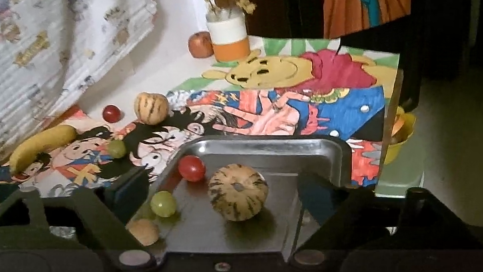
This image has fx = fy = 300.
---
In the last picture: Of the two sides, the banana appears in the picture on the left.
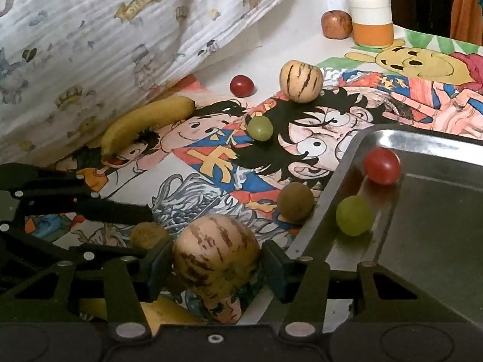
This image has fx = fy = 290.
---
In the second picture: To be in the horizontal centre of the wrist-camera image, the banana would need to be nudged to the right.
